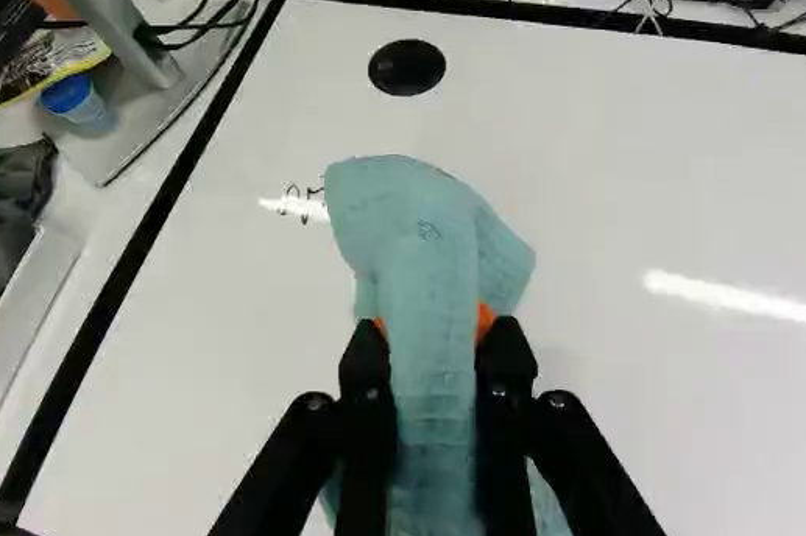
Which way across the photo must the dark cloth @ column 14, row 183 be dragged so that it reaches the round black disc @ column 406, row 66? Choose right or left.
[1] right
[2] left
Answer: 1
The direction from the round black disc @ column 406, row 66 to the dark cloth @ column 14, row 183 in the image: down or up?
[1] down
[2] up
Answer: 1
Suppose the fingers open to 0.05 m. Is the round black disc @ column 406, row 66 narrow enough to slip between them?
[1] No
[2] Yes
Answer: 1
